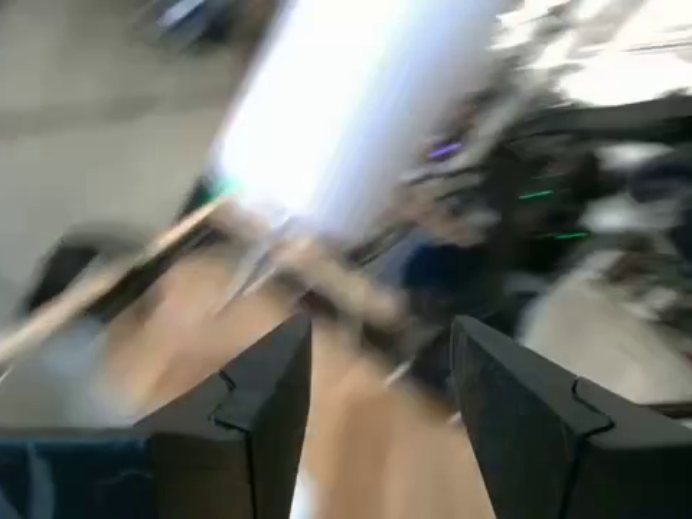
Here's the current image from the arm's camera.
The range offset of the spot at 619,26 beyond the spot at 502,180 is 1771 millimetres.
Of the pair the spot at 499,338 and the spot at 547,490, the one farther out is the spot at 499,338.
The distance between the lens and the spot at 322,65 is 330 millimetres.
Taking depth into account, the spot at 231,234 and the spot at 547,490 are 536 millimetres apart.
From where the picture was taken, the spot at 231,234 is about 571 millimetres away.
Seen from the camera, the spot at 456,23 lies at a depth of 322 millimetres.
